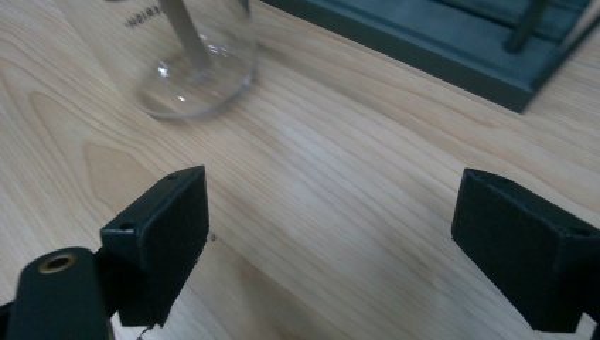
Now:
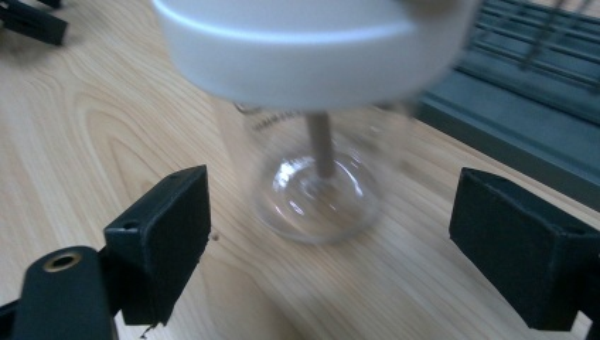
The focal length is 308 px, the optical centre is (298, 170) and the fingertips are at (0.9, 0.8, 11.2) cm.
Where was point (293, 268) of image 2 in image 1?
[169, 145]
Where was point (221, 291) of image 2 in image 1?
[102, 168]
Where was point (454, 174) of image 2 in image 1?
[326, 60]
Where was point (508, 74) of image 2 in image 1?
out of view
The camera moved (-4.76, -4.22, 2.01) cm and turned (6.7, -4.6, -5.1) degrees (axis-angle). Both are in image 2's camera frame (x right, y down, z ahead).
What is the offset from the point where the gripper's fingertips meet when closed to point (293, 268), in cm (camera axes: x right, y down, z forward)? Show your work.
Match in image 1: (169, 145)
Lens distortion: small
Corrected for the turn = (169, 145) rotated by (-6.7, 4.6, 5.1) degrees = (199, 171)
Parallax in y = 171 - 268 = -97 px
Pixels from centre = 171 - 170 = 1 px
Depth = (focal length × move down - pixels from centre × move ahead) / parallax = (308 × (-4.22) - 1 × 2.01) / (-97) = (-1299.76 - 2.01) / (-97) = -1301.77 / (-97) = 13.4 cm
Right of the camera = (x - centre x) × depth / focal length = (293 - 298) × 13.4 / 308 = -0.2 cm
Down from the camera = (y - centre y) × depth / focal length = (268 - 170) × 13.4 / 308 = 4.3 cm
From the fingertips = (right, down, depth) - fingertips = (-0.2, 4.3, 13.4) - (0.9, 0.8, 11.2) = (-1.1, 3.5, 2.2) cm
Between the fingers? no
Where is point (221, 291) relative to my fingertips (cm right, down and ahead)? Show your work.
Match in image 1: (102, 168)
Lens distortion: small
Corrected for the turn = (102, 168) rotated by (-6.7, 4.6, 5.1) degrees = (134, 188)
Parallax in y = 188 - 291 = -103 px
Pixels from centre = 188 - 170 = 18 px
Depth = (focal length × move down - pixels from centre × move ahead) / parallax = (308 × (-4.22) - 18 × 2.01) / (-103) = (-1299.76 - 36.18) / (-103) = -1335.94 / (-103) = 13.0 cm
Right of the camera = (x - centre x) × depth / focal length = (221 - 298) × 13.0 / 308 = -3.2 cm
Down from the camera = (y - centre y) × depth / focal length = (291 - 170) × 13.0 / 308 = 5.1 cm
From the fingertips = (right, down, depth) - fingertips = (-3.2, 5.1, 13.0) - (0.9, 0.8, 11.2) = (-4.1, 4.3, 1.8) cm
Between the fingers? no
